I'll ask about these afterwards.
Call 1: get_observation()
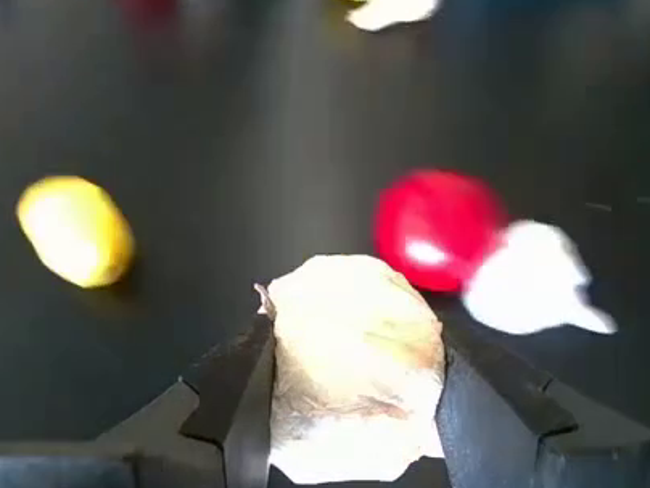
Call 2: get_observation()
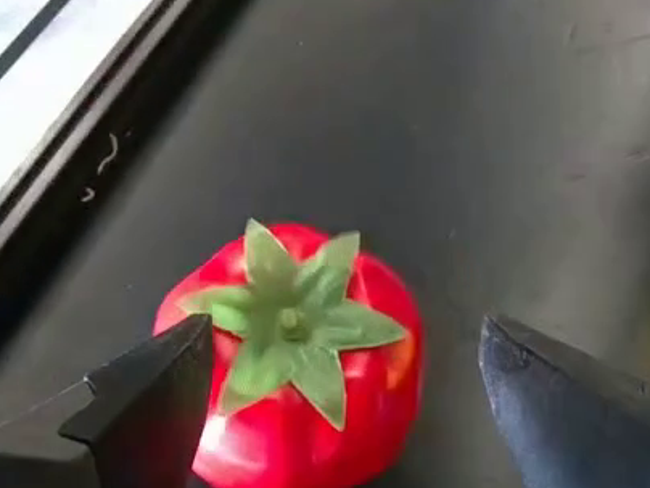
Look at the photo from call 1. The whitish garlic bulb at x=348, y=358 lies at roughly 9.5 cm from the camera.
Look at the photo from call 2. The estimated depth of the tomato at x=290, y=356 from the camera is 11.3 cm.
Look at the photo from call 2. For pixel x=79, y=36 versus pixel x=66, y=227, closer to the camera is pixel x=66, y=227.
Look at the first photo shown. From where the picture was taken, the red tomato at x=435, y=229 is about 27.3 cm away.
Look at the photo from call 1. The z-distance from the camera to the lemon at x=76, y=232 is 28.0 cm.
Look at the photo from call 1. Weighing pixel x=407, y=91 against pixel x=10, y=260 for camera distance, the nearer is pixel x=10, y=260.
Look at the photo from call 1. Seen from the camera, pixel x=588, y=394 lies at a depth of 29.5 cm.
